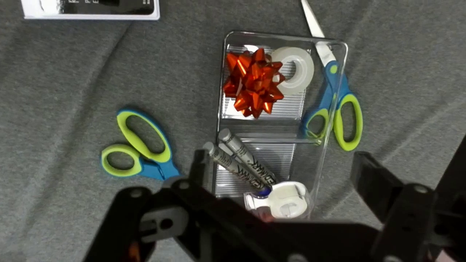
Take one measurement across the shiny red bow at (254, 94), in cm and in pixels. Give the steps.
Real span: about 6.2 cm
Opposite edges: (249, 53), (258, 117)
Span in the image = sqrt((258 - 249)^2 + (117 - 53)^2) = 65 px
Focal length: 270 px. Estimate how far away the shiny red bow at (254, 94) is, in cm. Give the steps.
Depth = focal length * real span / span in the image = 270 * 6.2 / 65 = 25.8 cm
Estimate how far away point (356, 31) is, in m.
0.327
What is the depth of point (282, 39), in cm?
30.9
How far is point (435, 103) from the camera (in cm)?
38.6
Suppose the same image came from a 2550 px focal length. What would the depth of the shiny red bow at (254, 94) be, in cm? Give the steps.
Depth = focal length * real span / span in the image = 2550 * 6.2 / 65 = 243.2 cm
